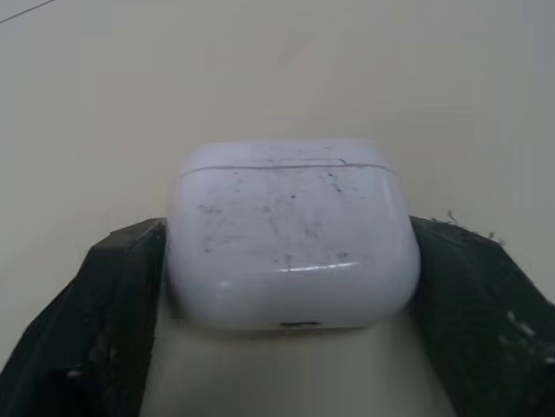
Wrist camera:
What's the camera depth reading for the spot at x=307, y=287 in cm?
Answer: 8
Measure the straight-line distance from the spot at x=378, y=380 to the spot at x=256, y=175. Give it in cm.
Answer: 5
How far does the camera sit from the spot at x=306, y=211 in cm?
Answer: 9
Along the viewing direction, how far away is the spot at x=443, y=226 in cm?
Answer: 9
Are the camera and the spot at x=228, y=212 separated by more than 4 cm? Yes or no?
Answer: yes
